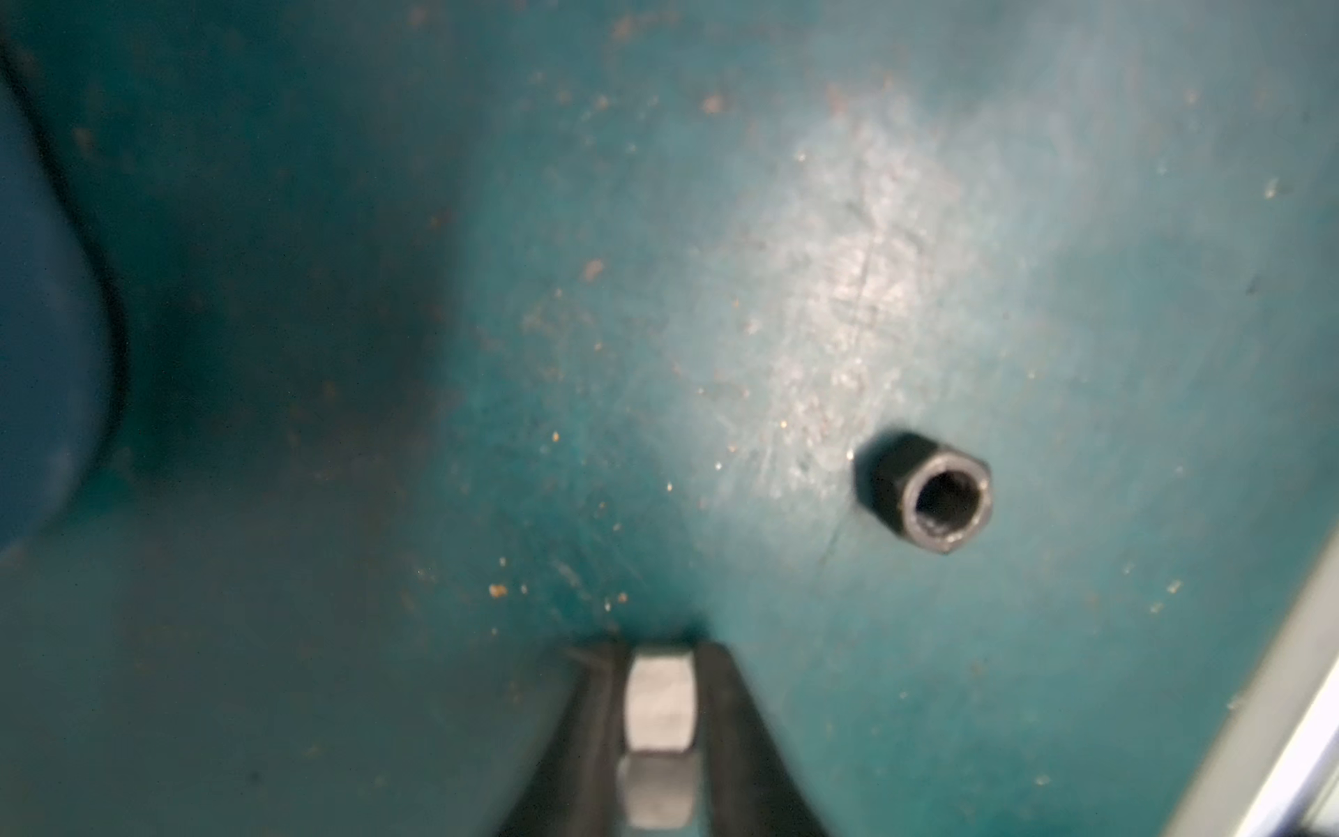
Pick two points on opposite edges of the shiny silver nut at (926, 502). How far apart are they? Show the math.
True size ≈ 1.7 cm
Edges: (911, 542), (949, 447)
Size in the image = √((949 − 911)² + (542 − 447)²) = 102 px
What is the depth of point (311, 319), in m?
0.08
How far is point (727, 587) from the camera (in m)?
0.09
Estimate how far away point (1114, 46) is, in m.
0.08
